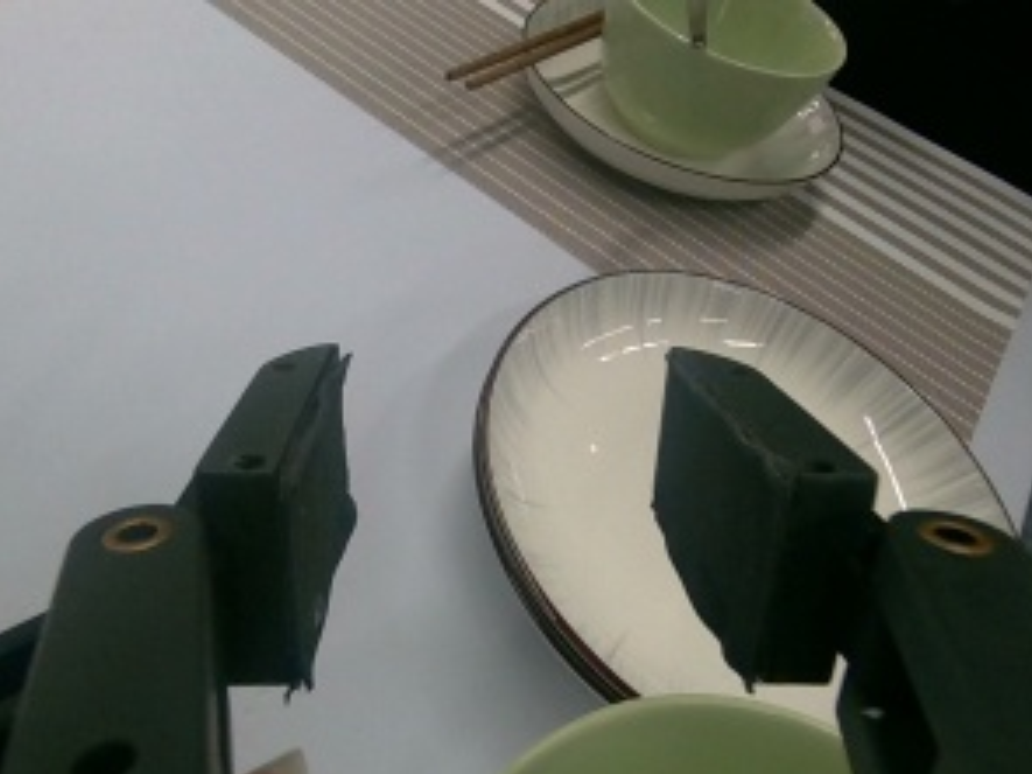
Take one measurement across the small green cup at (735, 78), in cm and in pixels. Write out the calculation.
True size ≈ 10.3 cm
Edge pixels: (606, 78), (830, 78)
Size in the image = 830 - 606 = 224 px
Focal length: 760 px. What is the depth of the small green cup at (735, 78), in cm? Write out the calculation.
Distance from the camera = focal length × true size / size in the image = 760 × 10.3 / 224 = 34.9 cm
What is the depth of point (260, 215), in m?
0.313
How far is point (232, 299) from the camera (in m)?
0.282
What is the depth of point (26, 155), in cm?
30.3
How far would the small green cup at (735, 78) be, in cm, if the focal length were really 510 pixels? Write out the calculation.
Distance from the camera = focal length × true size / size in the image = 510 × 10.3 / 224 = 23.5 cm
